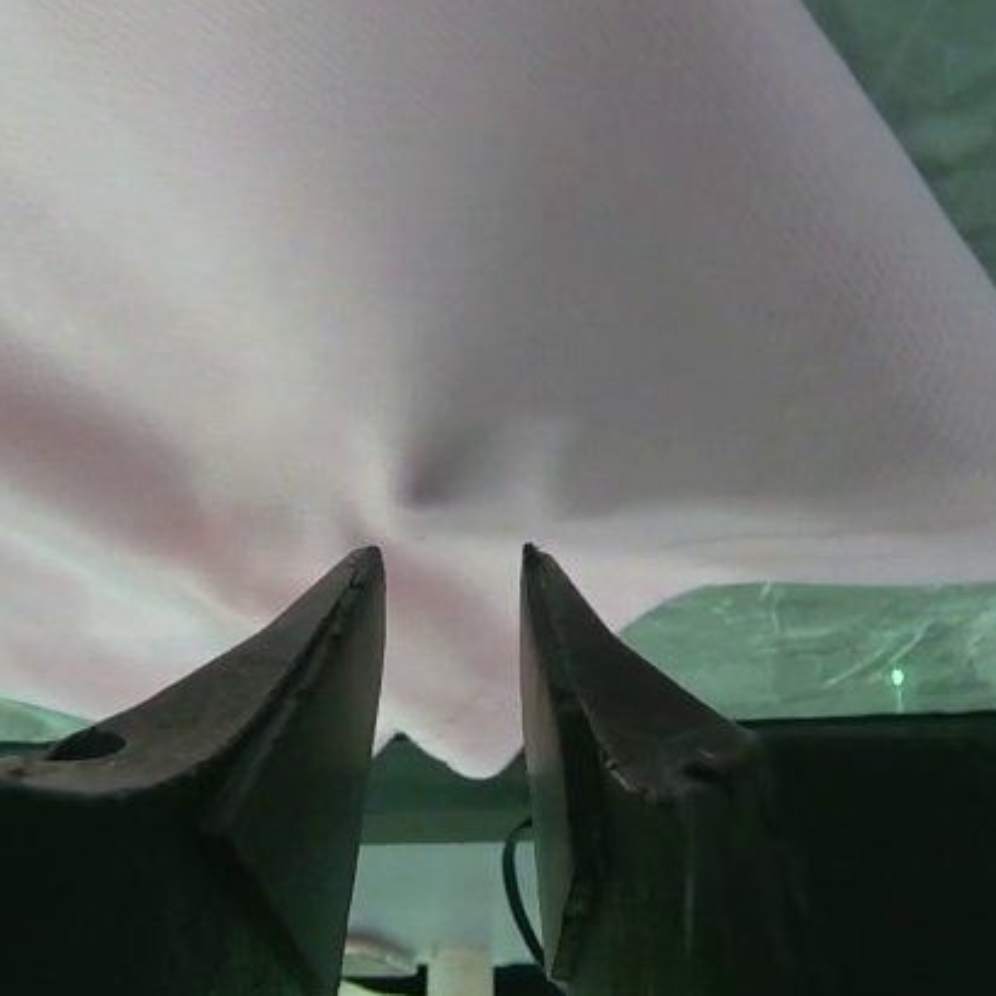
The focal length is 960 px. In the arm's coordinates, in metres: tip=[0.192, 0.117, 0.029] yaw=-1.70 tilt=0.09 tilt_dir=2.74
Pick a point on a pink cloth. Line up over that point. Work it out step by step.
Pink cloth: pixel (295, 193)
Spot straight below the gripper: (453, 499)
Error right in the picture ~ -0.017 m
Error up in the picture ~ 0.058 m
Picture right, in the arm's axes = (cos(yaw), sin(yaw)) = (cos(-1.70), sin(-1.70)) = (-0.129, -0.992)
Picture up, in the arm's axes = (-sin(yaw), cos(yaw)) = (0.992, -0.129)
Move = error right * picture right + error up * picture up = -0.017 * (-0.129, -0.992) + 0.058 * (0.992, -0.129) = (0.060, 0.009) m
Goal = tip + move = (0.192, 0.117) + (0.060, 0.009) = (0.252, 0.126) m
Length of the move = sqrt(0.060**2 + 0.009**2) = 0.061 m
Lined up already (within 0.02 m)? 0.061 >= 0.02, so no
